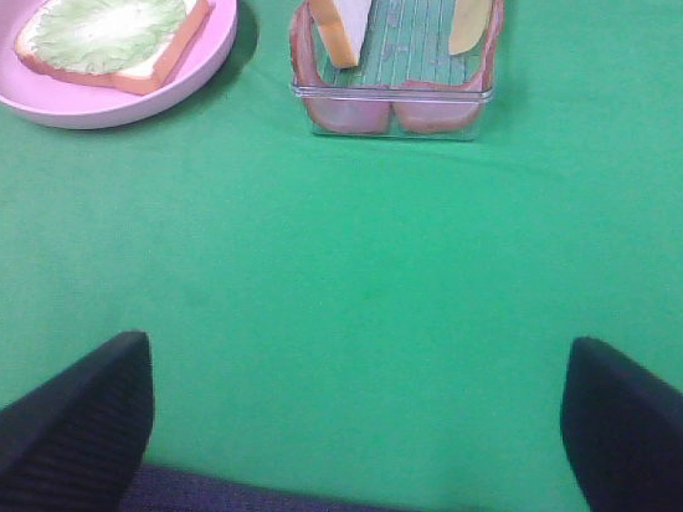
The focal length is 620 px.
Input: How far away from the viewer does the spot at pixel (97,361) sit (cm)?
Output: Somewhere near 10.3 cm.
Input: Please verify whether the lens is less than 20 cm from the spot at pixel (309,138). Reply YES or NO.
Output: NO.
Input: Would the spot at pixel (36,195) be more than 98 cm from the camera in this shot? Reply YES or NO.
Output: NO.
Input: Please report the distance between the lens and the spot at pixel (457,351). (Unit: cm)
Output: The camera is 34.5 cm from the spot at pixel (457,351).
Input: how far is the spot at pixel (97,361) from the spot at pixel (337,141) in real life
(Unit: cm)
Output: Approximately 34.7 cm.
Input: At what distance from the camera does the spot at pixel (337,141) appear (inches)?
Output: Depth: 17.1 in.
